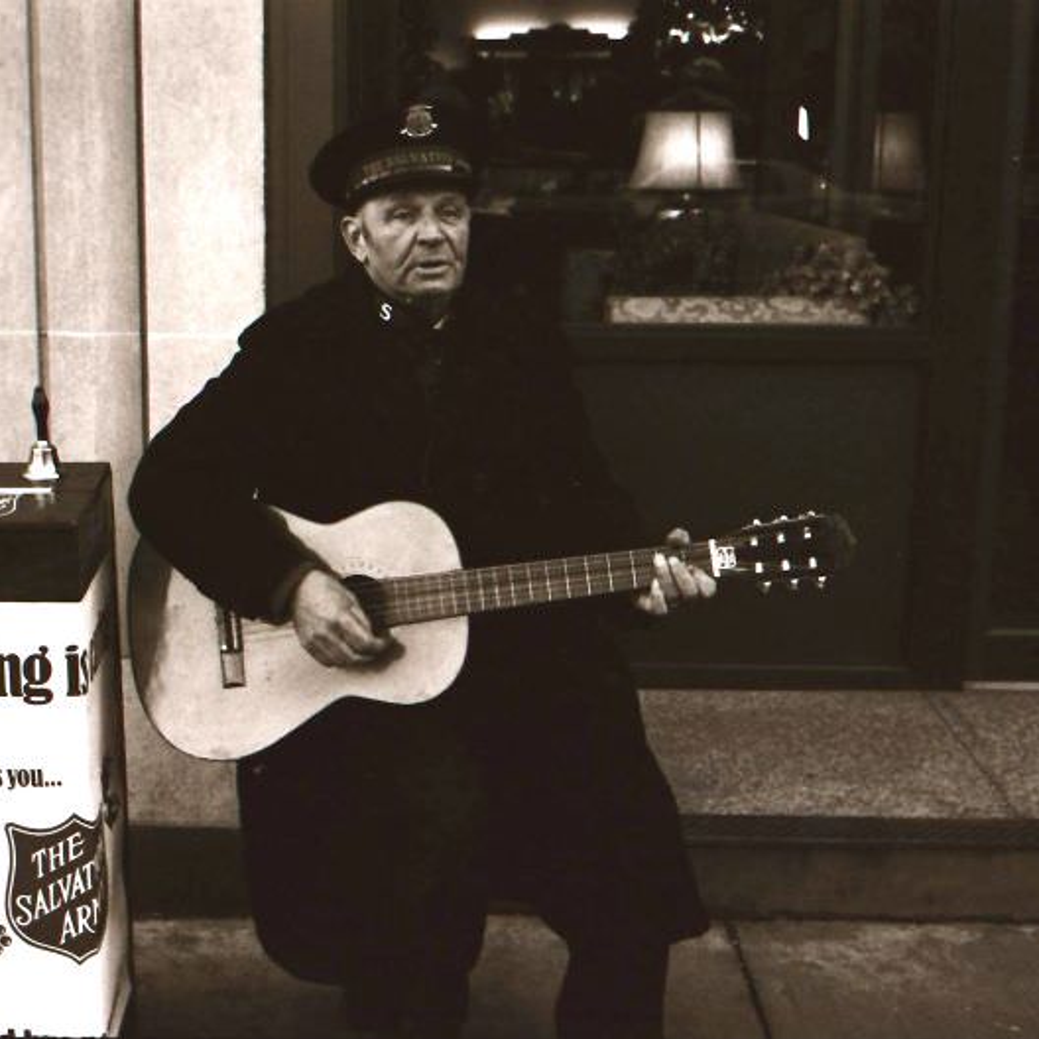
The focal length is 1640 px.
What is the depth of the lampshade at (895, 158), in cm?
441.8
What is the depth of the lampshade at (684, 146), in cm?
446.5
